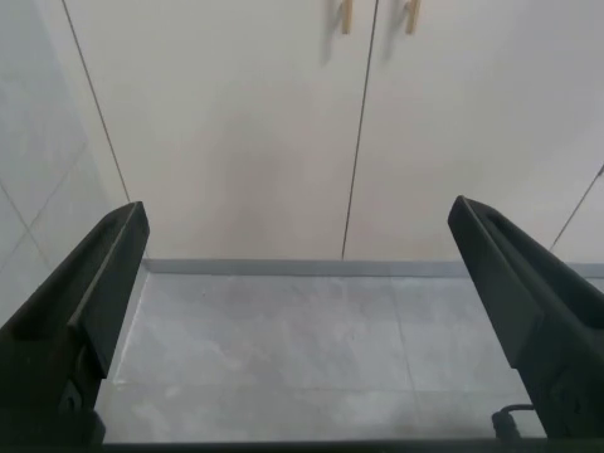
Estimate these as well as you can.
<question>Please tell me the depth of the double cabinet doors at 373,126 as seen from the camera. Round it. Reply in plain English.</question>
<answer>I'd estimate 59 cm.</answer>
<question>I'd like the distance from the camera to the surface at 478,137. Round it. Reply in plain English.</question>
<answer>It's roughly 62 cm from the lens.</answer>
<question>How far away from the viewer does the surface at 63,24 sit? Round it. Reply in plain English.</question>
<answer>47 cm.</answer>
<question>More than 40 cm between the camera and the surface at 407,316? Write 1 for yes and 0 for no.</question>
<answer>1</answer>
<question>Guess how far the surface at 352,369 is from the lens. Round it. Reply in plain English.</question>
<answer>It's roughly 75 cm from the lens.</answer>
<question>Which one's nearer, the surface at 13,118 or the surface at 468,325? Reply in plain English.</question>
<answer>The surface at 13,118 is closest.</answer>
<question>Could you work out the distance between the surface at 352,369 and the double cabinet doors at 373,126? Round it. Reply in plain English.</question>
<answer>They're about 43 cm apart.</answer>
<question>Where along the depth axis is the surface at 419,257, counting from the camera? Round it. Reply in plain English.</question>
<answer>I'd say 79 cm.</answer>
